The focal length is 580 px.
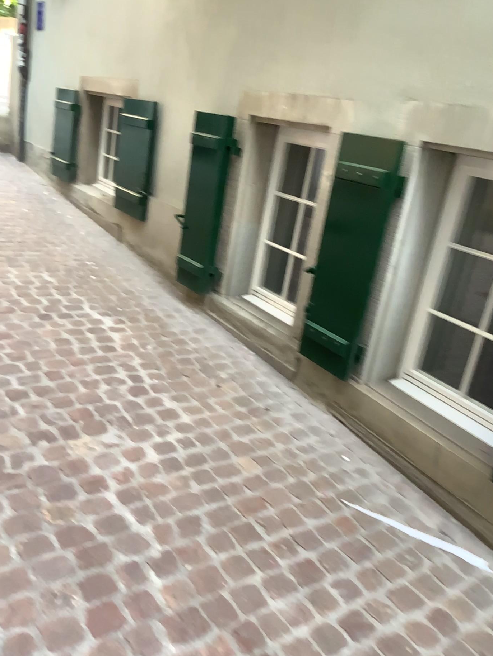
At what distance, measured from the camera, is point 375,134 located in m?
2.41

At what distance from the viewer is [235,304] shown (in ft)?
11.4

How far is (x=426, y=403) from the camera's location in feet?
7.87

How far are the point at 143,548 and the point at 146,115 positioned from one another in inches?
128

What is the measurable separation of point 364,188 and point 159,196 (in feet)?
7.10

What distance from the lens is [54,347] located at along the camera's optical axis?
277 cm

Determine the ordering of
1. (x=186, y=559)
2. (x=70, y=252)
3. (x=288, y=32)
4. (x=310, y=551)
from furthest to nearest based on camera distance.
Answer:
(x=70, y=252) > (x=288, y=32) > (x=310, y=551) > (x=186, y=559)

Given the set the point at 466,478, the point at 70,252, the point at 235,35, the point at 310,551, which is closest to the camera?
the point at 310,551

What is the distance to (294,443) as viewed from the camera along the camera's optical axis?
2.40 metres

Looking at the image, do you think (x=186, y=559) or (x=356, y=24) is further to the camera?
(x=356, y=24)

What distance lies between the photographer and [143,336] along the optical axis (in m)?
3.10

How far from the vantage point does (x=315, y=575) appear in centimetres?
173

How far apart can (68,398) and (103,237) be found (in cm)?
252

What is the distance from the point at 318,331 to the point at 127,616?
5.17ft

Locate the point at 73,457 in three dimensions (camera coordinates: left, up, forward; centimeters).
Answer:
(61, -45, 202)

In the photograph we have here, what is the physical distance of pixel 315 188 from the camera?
344 centimetres

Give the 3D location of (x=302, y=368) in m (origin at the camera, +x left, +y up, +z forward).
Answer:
(-0.28, -0.20, 2.88)

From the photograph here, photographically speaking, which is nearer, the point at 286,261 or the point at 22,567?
the point at 22,567

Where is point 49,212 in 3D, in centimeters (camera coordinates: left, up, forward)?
(170, 99, 496)

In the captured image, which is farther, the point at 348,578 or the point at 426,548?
the point at 426,548

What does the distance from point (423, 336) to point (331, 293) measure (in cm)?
45

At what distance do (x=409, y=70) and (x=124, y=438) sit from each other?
5.94ft

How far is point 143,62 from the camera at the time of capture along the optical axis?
4306 mm
